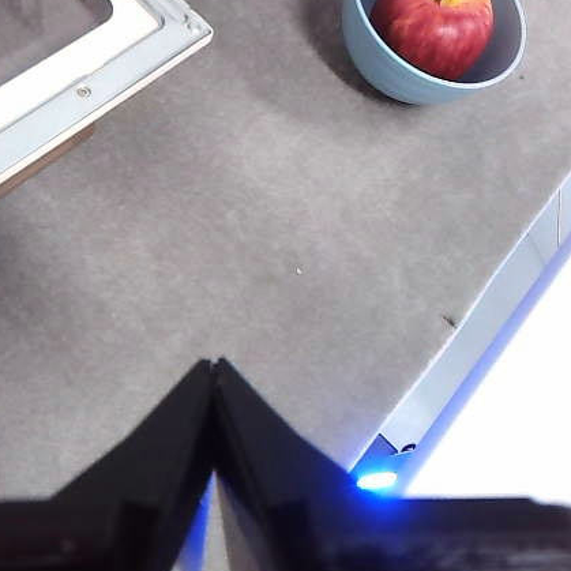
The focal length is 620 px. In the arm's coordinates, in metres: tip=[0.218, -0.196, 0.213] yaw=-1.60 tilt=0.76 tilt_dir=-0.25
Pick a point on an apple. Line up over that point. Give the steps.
Apple: at (434, 8)
Spot straight below the gripper: (130, 463)
Gap right in the image ≈ 0.166 m
Gap up in the image ≈ 0.261 m
Image right, in the arm's axes = (cos(yaw), sin(yaw)) = (cos(-1.60), sin(-1.60)) = (-0.029, -1.000)
Image up, in the arm's axes = (-sin(yaw), cos(yaw)) = (1.000, -0.029)
Move = gap right * image right + gap up * image up = 0.166 * (-0.029, -1.000) + 0.261 * (1.000, -0.029) = (0.256, -0.174) m
Goal = tip + move = (0.218, -0.196) + (0.256, -0.174) = (0.474, -0.370) m
Length of the move = sqrt(0.256^2 + (-0.174)^2) = 0.310 m
Lined up already (within 0.02 m)? 0.310 >= 0.02, so no
